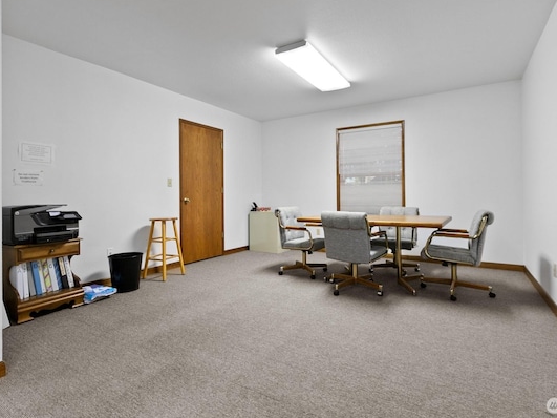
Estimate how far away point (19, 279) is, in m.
2.646
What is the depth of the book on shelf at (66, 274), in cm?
297.9
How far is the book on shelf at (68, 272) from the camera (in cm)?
300.0
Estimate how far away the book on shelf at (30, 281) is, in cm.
276.2
